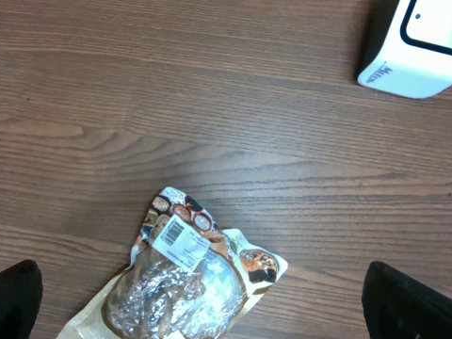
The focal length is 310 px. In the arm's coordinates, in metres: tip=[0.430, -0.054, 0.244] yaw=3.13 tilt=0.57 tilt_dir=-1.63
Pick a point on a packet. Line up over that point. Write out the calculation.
Packet: at (198, 277)
Where the gripper would land: (190, 227)
Offset right in the picture ≈ 0.010 m
Offset up in the picture ≈ -0.050 m
Picture right, in the arm's axes = (cos(yaw), sin(yaw)) = (cos(3.13), sin(3.13)) = (-1.000, 0.012)
Picture up, in the arm's axes = (-sin(yaw), cos(yaw)) = (-0.012, -1.000)
Move = offset right × picture right + offset up × picture up = 0.010 × (-1.000, 0.012) + (-0.050) × (-0.012, -1.000) = (-0.009, 0.050) m
New position = tip + move = (0.430, -0.054) + (-0.009, 0.050) = (0.421, -0.004) m
Length of the move = √((-0.009)² + 0.050²) = 0.051 m
Lined up before the move (within 0.02 m)? 0.051 ≥ 0.02, so no
